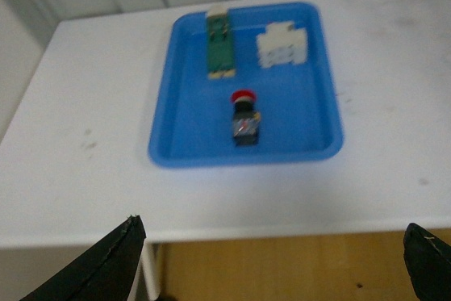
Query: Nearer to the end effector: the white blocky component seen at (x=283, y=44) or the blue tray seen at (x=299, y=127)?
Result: the blue tray
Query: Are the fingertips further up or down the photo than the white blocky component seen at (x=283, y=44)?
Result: down
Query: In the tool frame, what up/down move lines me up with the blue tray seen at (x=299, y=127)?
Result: down by 13.0 cm
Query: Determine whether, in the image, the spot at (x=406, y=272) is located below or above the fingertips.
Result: below
